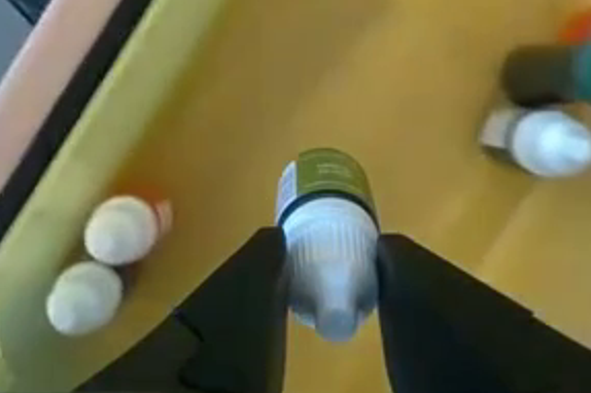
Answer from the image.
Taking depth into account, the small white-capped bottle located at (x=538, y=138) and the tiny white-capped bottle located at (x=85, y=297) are 12.3 centimeters apart.
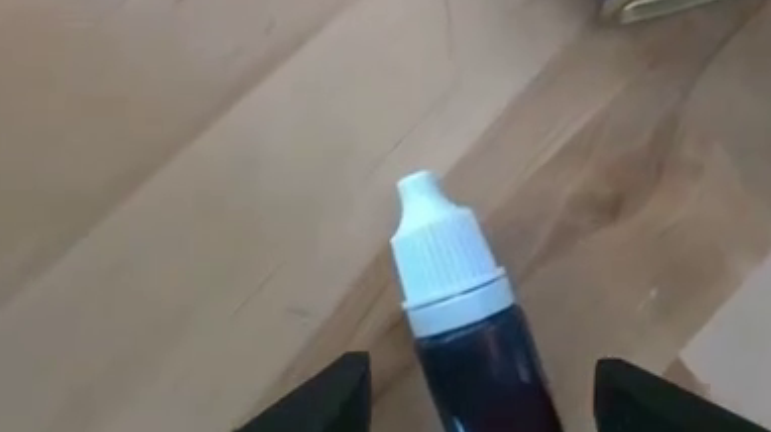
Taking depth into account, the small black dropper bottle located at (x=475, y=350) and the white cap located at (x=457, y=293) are 0.9 centimeters apart.
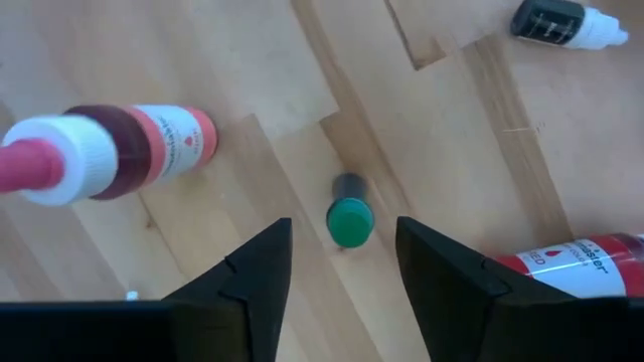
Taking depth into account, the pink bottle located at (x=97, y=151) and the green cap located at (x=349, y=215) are 8.9 centimeters apart.
